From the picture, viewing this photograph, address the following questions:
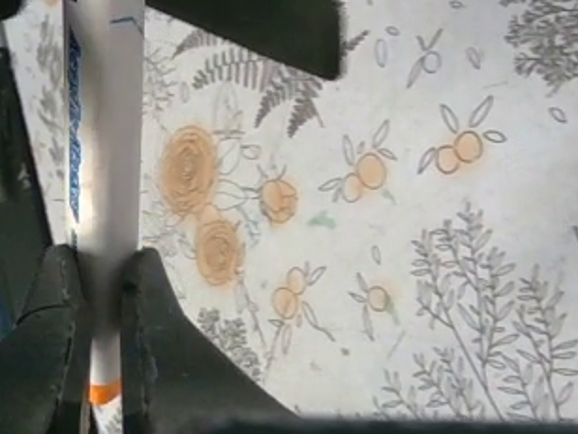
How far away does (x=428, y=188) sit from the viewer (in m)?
0.28

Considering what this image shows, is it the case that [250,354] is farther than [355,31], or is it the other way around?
[250,354]

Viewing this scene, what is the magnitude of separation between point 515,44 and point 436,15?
30 millimetres

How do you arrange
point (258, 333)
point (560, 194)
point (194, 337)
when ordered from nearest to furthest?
1. point (194, 337)
2. point (560, 194)
3. point (258, 333)

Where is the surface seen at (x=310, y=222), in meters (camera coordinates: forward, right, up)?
(0.308, 0.006, -0.002)

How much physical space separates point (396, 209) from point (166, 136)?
0.13 m

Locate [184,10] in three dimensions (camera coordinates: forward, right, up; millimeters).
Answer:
(162, -21, 42)

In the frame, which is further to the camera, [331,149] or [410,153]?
[331,149]

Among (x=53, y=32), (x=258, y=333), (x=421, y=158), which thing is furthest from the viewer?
(x=53, y=32)

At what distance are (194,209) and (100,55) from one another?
0.778 feet

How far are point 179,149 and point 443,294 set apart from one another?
0.470ft

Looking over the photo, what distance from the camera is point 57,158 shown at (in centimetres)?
43.5

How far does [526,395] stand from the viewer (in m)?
0.25

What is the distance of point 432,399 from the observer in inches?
10.65

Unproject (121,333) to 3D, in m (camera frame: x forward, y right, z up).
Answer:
(0.098, -0.021, -0.014)

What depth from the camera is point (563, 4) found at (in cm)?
24.8

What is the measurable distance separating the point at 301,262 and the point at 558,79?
110mm

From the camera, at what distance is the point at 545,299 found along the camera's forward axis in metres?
0.25

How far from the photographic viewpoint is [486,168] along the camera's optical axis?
10.32 inches

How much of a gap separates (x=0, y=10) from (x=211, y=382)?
120 mm

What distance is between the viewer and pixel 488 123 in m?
0.26

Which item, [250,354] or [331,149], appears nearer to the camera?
[331,149]

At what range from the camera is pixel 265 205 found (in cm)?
32.5
